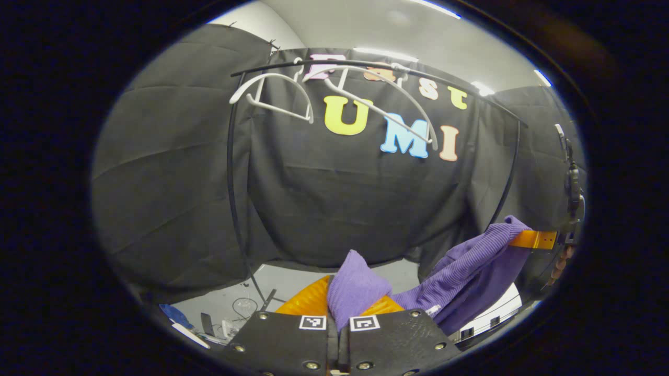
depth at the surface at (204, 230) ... 78.1 cm
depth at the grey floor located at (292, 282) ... 111.7 cm
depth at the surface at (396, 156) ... 103.4 cm
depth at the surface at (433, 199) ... 108.8 cm
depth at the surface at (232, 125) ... 40.9 cm
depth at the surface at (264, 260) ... 127.8 cm
